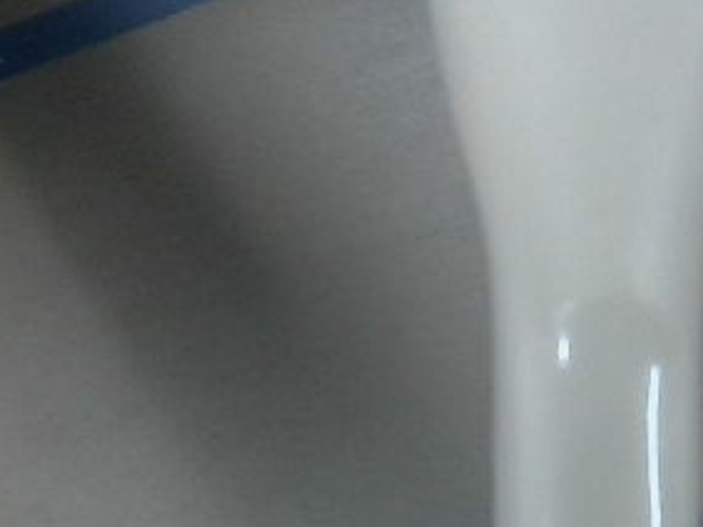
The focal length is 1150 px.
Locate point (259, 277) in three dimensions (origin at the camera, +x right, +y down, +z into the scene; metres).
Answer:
(-0.021, 0.003, 0.277)

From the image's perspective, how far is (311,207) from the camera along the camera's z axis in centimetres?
26.6

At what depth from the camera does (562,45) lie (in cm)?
11.9

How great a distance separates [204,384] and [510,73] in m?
0.185

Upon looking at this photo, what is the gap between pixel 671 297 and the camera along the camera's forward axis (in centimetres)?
12.2

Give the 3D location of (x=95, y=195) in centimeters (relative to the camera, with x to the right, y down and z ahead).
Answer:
(-5.8, -1.5, 27.9)

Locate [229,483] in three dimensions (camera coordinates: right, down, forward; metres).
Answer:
(-0.032, 0.057, 0.302)

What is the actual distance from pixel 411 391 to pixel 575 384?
0.515 ft

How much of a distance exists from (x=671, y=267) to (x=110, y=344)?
0.197 metres

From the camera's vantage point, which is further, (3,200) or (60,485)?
(60,485)

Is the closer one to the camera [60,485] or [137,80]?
[137,80]

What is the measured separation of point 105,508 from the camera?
0.316 meters

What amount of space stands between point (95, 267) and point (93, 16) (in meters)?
0.059

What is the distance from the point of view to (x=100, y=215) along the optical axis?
11.05 inches

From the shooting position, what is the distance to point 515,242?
125 millimetres

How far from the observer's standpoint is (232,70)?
0.848 ft

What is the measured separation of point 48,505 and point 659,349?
0.236 meters

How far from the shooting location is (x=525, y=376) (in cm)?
12.6

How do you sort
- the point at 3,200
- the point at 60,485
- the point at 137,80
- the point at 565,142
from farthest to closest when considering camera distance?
the point at 60,485, the point at 3,200, the point at 137,80, the point at 565,142

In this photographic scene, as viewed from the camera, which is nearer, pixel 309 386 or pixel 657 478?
pixel 657 478

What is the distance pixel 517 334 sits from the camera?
126mm

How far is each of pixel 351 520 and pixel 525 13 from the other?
0.201m

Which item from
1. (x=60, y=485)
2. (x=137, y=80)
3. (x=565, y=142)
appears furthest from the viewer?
(x=60, y=485)
